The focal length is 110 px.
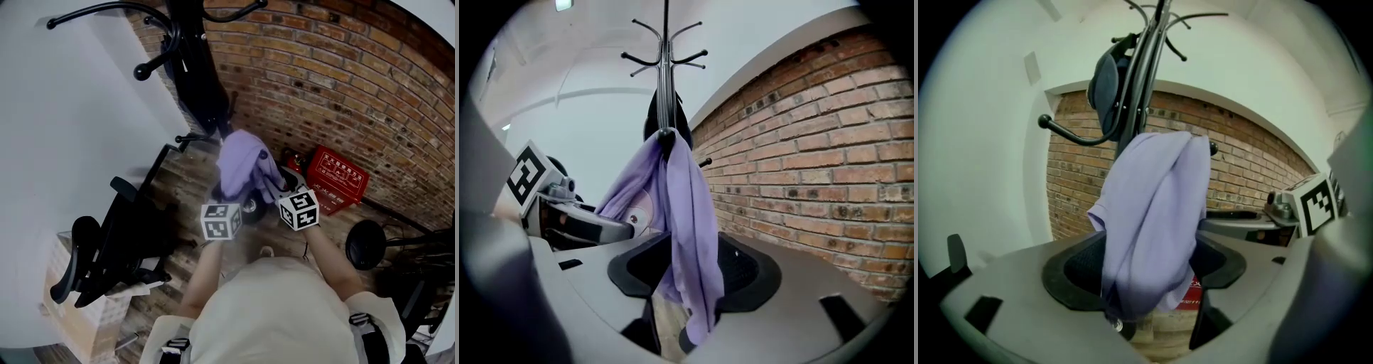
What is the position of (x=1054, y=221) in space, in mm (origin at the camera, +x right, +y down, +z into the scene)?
(-768, 341, 694)

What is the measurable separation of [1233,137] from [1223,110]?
177 mm

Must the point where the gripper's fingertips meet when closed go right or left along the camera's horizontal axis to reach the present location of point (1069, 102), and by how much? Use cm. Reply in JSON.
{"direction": "left", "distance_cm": 56.0}

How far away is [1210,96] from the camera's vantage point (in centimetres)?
41.5

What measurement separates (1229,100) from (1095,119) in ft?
2.486

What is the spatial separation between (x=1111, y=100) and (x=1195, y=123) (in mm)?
574

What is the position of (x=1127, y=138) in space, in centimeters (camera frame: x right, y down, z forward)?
(-3.1, -6.9, 16.6)

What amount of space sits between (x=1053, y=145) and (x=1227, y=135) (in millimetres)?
1173

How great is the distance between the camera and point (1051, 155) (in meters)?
0.625

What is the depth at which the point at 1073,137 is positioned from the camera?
0.443ft

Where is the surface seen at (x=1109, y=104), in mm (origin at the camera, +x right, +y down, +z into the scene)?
(-49, -103, 122)

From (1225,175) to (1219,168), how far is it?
0.064 metres

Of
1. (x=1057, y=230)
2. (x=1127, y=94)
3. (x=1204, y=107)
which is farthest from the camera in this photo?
(x=1057, y=230)

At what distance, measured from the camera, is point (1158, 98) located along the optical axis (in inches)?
21.04

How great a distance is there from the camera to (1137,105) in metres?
0.157

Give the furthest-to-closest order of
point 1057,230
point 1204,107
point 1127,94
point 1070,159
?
point 1057,230 → point 1070,159 → point 1204,107 → point 1127,94

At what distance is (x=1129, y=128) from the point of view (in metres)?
0.163

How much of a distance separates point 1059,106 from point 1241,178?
54.42 inches

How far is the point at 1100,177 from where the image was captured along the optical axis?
616 millimetres

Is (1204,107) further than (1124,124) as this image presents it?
Yes

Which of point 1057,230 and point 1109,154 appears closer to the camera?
point 1109,154

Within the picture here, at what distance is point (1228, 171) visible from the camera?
22.03 inches

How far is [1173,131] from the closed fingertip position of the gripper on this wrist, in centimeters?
57.2

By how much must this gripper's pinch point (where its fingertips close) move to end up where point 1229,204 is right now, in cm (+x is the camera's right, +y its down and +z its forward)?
(52.7, 10.1, 47.2)

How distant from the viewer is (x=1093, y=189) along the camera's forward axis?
629mm

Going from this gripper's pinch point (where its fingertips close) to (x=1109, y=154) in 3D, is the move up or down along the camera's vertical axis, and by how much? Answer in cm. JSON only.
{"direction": "up", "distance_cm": 20.4}

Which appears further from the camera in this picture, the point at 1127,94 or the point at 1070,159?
the point at 1070,159
